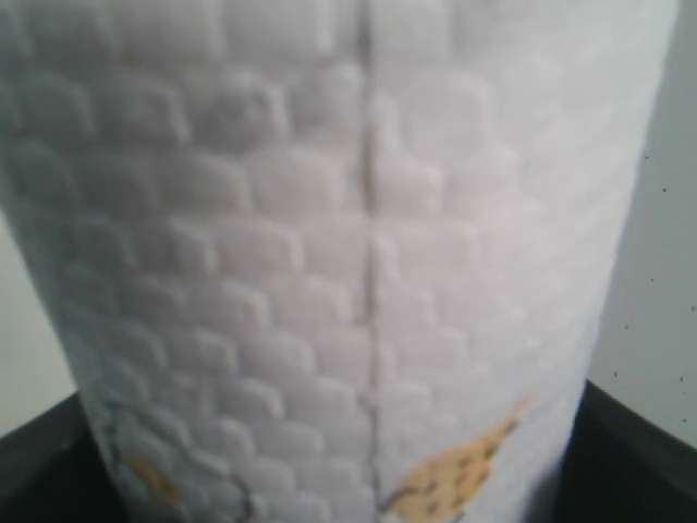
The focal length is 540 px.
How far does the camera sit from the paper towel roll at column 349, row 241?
5.1 cm.
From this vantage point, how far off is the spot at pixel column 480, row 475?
6.7 cm.
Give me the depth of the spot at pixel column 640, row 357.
37.0 cm.
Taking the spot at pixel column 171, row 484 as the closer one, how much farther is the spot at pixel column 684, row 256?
28.9 cm.
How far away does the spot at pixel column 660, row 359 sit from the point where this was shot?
36.2 cm.
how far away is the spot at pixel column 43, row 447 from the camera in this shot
6.7 cm.
